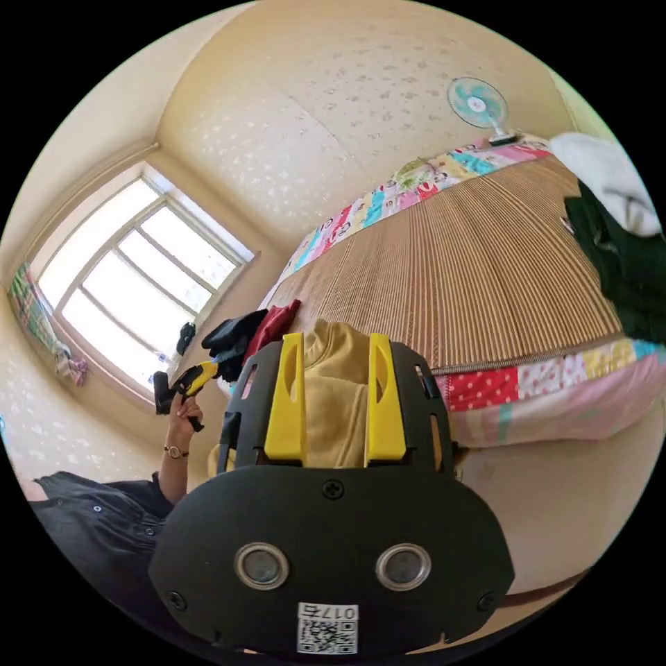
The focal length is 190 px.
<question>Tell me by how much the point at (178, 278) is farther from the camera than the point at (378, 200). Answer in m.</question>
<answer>0.6</answer>
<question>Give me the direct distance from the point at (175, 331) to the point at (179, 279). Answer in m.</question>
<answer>0.6</answer>
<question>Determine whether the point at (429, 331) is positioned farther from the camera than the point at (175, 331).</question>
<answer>No.</answer>
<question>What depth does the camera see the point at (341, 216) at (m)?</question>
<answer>1.6</answer>
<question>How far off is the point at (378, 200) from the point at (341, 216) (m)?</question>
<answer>0.5</answer>
